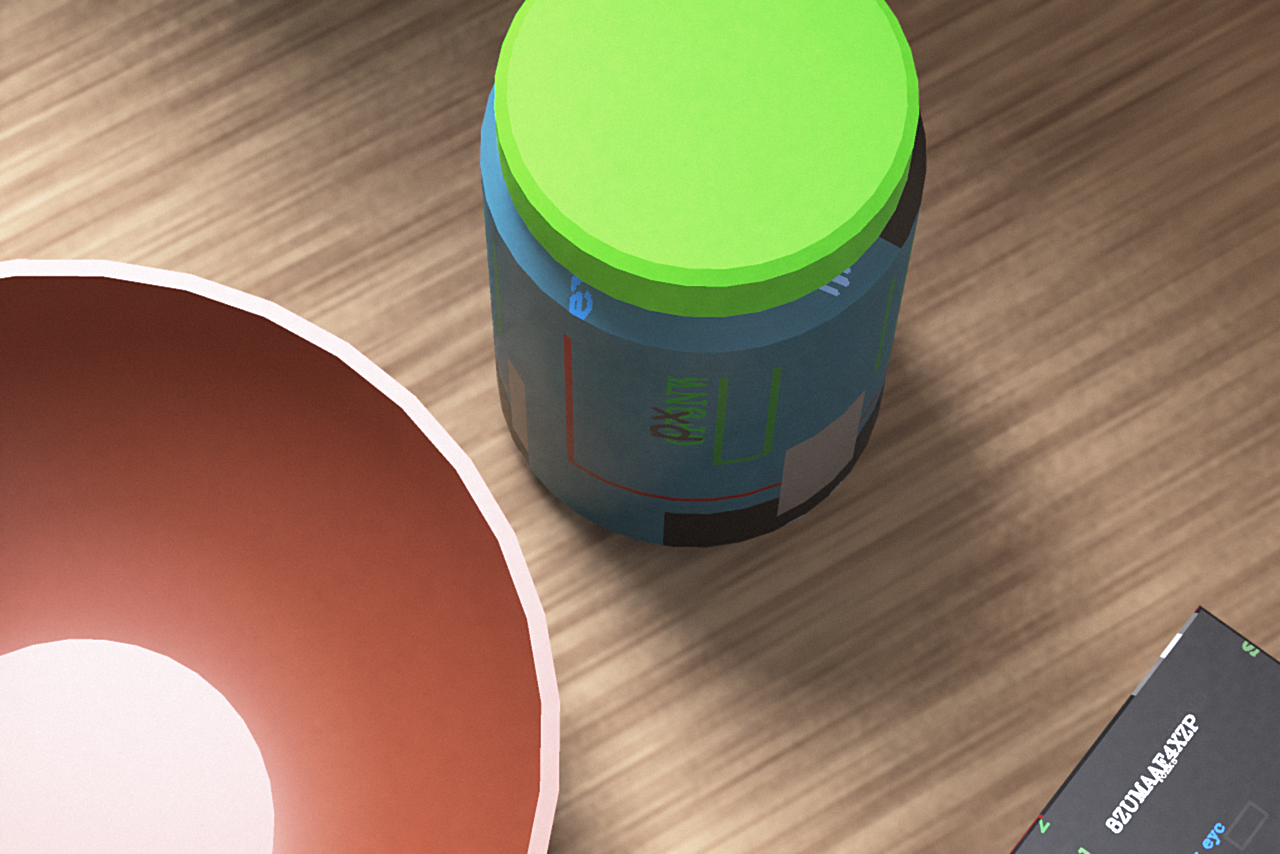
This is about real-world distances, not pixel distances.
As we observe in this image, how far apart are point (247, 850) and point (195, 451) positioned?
2.81 inches

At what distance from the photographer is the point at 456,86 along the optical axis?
618mm

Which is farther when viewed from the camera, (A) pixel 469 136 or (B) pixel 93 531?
(A) pixel 469 136

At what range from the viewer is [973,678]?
571 mm

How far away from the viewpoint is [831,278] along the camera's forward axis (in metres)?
0.49

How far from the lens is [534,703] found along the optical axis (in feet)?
1.69

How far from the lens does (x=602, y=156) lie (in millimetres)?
486

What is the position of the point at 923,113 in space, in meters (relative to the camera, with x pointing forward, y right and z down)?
(0.617, 0.056, -0.061)

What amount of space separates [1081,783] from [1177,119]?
6.08 inches

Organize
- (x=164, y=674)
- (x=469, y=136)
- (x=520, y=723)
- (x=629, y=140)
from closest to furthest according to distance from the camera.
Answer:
(x=629, y=140) < (x=520, y=723) < (x=164, y=674) < (x=469, y=136)

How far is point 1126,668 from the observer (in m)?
0.57

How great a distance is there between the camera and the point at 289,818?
1.821 feet

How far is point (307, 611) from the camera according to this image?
56.2cm

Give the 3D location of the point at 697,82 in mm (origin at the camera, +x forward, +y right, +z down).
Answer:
(492, 9, -54)

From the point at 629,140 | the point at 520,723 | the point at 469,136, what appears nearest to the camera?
the point at 629,140

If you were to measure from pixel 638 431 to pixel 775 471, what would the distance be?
0.03 meters

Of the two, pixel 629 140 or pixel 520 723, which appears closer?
pixel 629 140

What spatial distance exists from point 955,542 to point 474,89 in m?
0.13

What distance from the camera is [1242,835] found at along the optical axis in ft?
1.71

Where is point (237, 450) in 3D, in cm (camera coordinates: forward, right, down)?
(55.9, -7.1, 0.4)

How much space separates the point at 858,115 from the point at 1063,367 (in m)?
0.12

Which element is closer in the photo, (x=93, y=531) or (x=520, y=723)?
(x=520, y=723)
